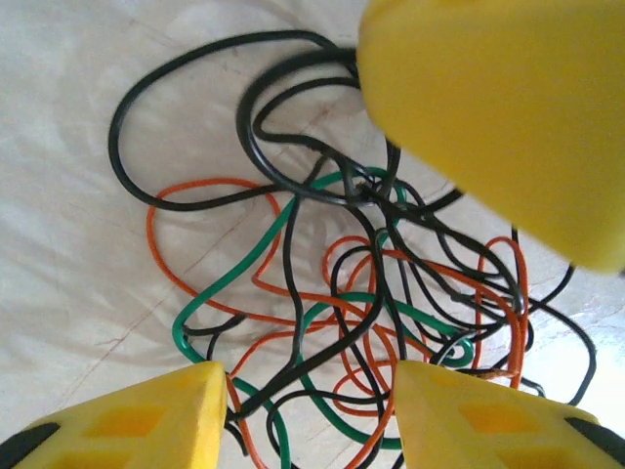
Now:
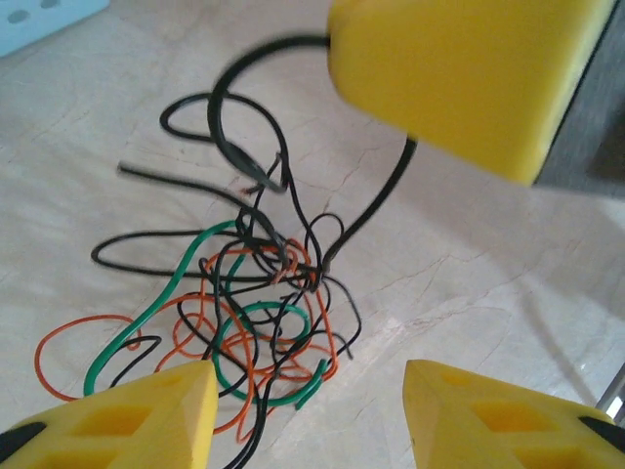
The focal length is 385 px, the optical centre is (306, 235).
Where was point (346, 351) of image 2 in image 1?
hidden
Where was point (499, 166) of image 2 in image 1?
moved
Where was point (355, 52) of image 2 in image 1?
moved
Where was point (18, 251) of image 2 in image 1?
out of view
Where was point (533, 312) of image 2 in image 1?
out of view
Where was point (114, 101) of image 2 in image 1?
out of view
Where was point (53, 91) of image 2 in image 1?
out of view
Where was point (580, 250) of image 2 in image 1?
out of view
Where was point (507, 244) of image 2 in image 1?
out of view
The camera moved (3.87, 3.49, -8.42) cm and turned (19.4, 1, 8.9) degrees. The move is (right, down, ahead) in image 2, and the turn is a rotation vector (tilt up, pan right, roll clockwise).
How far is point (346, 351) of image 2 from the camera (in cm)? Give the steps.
Same point in image 1: hidden, so can't triangulate
Depth: about 21.9 cm
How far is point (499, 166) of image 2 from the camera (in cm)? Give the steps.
Same point in image 1: it moved, so can't triangulate
Depth: about 6.2 cm
